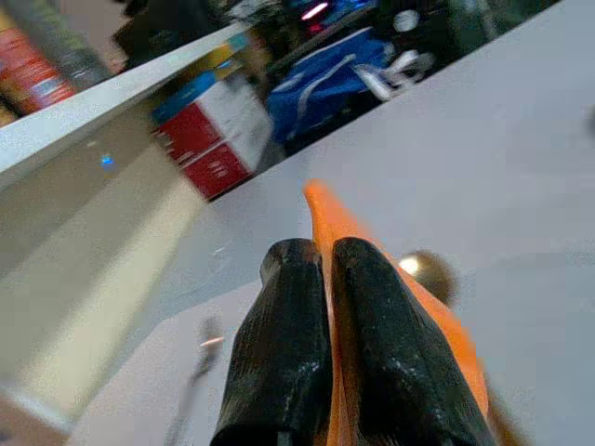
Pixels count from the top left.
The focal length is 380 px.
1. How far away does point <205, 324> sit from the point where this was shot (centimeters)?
46.5
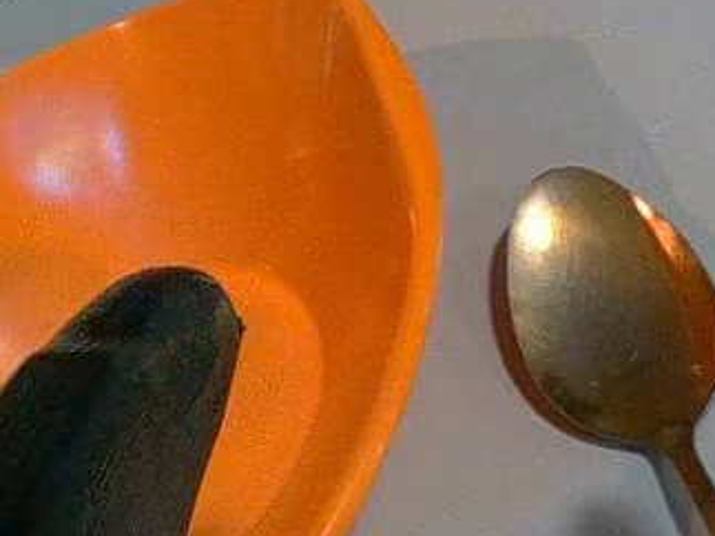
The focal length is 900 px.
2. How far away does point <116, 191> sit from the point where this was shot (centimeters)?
24.9
